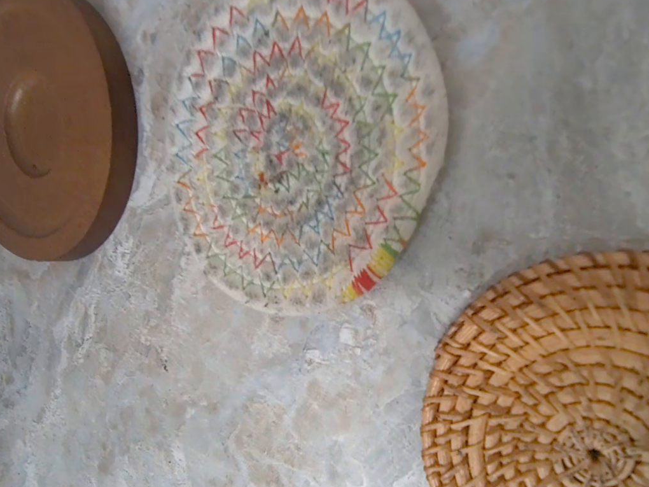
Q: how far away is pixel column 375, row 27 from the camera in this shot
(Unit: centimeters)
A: 13.7
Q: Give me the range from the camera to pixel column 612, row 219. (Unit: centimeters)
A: 10.9
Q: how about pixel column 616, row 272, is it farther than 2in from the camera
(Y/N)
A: Y.
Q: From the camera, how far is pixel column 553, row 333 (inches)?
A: 4.4
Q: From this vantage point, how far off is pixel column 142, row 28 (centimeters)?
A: 19.5
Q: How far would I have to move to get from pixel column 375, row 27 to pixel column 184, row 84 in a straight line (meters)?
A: 0.074
